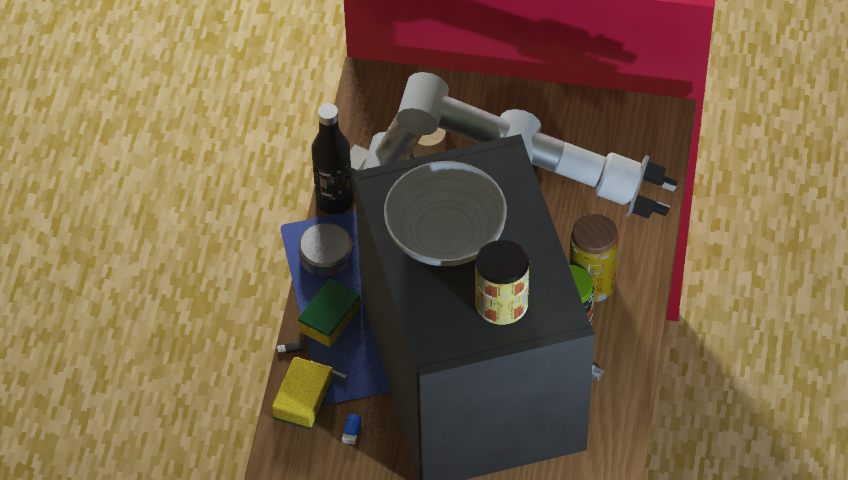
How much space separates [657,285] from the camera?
4.10 m

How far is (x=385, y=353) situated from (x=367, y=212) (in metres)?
0.26

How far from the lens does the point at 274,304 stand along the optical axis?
16.362 feet

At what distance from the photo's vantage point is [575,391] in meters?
3.78

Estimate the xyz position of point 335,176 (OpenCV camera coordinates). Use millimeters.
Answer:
(-138, -99, 4106)

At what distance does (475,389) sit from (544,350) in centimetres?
11.6

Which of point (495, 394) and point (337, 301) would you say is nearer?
point (495, 394)

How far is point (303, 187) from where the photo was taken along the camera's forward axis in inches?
202.50

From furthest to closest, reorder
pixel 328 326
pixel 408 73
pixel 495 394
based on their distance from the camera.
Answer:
pixel 408 73, pixel 328 326, pixel 495 394

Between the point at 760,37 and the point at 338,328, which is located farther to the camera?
the point at 760,37

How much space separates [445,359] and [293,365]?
404 mm

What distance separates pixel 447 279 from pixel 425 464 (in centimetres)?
29.4

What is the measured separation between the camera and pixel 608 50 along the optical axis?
4.33m

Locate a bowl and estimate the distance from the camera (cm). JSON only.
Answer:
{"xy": [444, 212], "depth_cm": 379.0}

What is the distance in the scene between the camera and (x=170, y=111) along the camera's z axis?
5.26m

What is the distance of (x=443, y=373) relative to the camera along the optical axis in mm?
3647

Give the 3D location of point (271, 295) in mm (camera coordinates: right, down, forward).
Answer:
(-290, 106, 4999)

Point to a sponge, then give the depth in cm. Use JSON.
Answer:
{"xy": [329, 312], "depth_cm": 403.7}

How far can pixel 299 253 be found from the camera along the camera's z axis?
4112 mm
